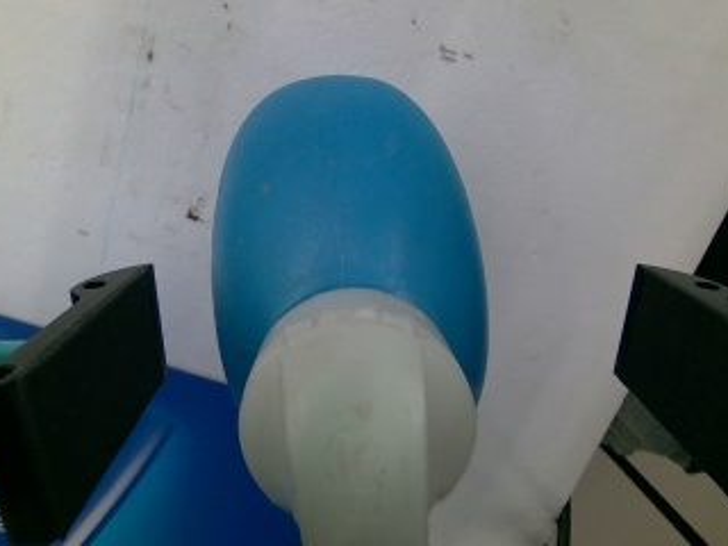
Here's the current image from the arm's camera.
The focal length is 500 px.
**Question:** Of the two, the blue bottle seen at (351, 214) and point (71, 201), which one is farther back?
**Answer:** point (71, 201)

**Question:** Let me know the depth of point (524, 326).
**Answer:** around 27.3 cm

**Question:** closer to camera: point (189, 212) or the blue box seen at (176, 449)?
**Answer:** the blue box seen at (176, 449)

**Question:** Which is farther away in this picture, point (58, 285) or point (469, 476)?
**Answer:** point (469, 476)

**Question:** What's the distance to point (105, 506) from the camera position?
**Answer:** around 17.3 cm

